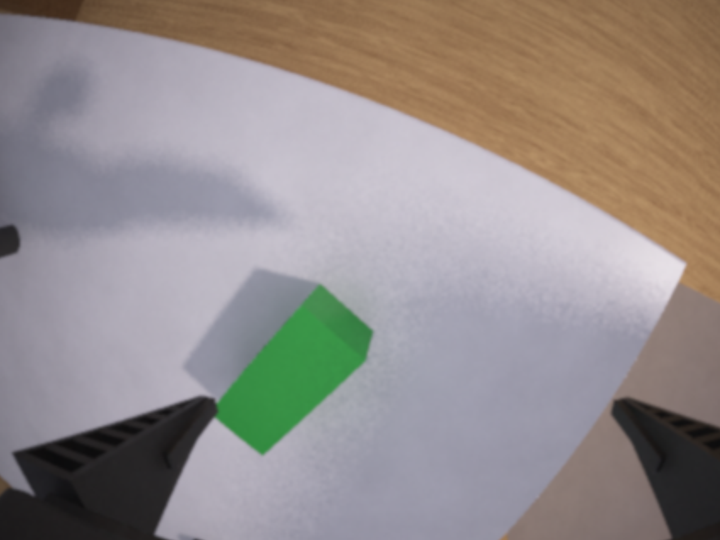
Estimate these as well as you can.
distance from camera to point (x=576, y=510)?
52.4 cm
distance from camera to the block at (x=295, y=371)?
19.2 cm
distance from camera to point (x=334, y=400)?
23.7 cm
